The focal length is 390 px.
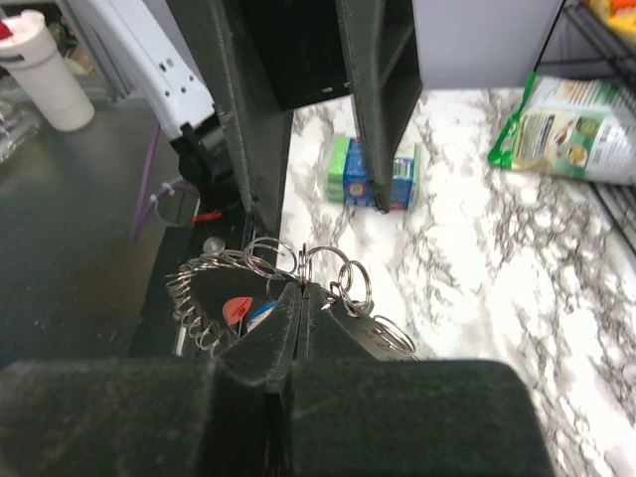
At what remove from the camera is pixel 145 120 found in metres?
0.691

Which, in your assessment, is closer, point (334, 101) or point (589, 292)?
point (589, 292)

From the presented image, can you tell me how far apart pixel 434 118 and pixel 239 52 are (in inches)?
23.05

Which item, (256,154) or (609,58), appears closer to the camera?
(256,154)

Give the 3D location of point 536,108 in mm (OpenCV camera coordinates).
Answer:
(306, -187, 549)

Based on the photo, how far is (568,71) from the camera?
66.6cm

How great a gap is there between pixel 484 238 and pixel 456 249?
0.141 ft

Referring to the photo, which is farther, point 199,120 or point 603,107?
point 603,107

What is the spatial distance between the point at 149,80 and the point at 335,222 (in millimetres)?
281

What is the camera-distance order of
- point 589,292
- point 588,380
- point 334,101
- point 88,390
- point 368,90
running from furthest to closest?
point 334,101 → point 589,292 → point 588,380 → point 368,90 → point 88,390

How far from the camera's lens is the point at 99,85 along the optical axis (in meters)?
0.744

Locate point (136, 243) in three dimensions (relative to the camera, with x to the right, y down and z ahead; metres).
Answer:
(-0.256, 0.005, 0.541)

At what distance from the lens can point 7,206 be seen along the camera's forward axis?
59.2 cm

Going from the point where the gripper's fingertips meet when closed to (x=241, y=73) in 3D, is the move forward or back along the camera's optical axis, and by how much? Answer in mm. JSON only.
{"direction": "back", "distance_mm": 23}

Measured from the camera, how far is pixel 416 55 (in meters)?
0.158

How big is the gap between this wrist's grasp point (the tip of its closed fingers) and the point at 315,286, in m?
0.012

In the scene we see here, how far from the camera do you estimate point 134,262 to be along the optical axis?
52.3cm

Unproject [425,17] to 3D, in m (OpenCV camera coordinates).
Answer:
(0.170, -0.361, 0.625)

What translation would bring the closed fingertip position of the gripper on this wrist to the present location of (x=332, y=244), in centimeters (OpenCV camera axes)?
(2.2, -1.4, 37.4)

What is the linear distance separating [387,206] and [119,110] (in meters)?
0.744

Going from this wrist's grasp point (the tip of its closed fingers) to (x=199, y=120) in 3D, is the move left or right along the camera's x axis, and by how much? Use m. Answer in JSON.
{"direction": "left", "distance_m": 0.132}

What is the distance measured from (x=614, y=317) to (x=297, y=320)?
490mm

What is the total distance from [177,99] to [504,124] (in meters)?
0.505

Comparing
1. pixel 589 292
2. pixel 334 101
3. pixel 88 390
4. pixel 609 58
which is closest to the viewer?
pixel 88 390

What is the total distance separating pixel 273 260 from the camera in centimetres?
51.0

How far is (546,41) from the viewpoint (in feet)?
2.075

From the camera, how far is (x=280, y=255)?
1.698 ft
